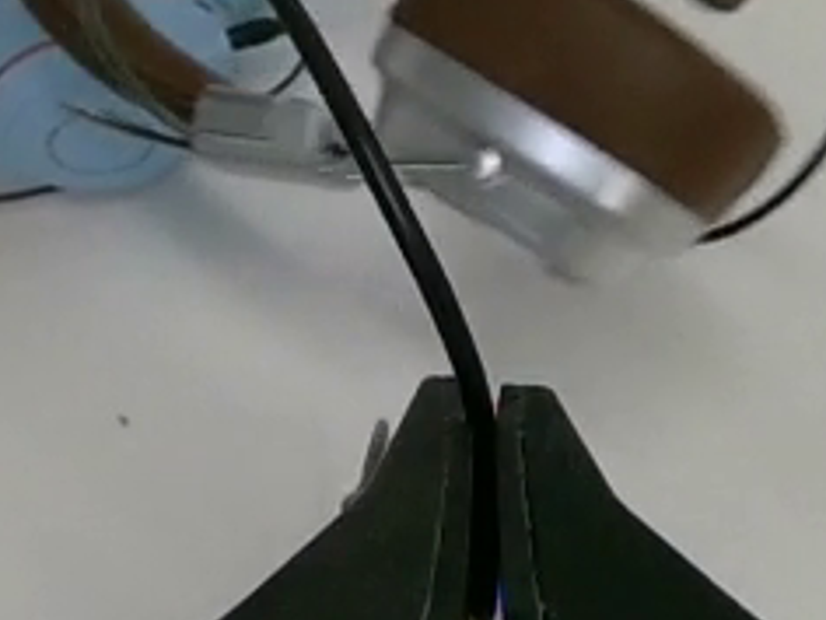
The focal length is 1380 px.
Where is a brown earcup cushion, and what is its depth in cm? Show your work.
Position in the image: (530, 19)
Edges: (557, 122), (634, 0)
Apparent span = √((634 - 557)² + (122 - 0)²) = 144 px
Actual span ≈ 2.4 cm
Depth = focal length × actual span / apparent span = 1380 × 2.4 / 144 = 23.0 cm
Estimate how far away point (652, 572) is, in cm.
9.2
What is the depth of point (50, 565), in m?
0.416
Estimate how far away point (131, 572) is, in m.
0.411
